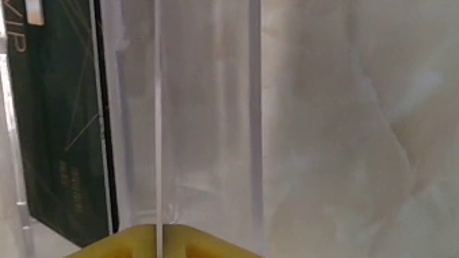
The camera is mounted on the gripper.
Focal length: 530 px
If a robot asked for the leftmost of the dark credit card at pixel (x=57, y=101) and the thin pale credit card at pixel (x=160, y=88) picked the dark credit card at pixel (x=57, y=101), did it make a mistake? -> No.
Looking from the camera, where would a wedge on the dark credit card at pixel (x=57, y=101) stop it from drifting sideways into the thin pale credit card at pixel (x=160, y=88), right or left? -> Right.
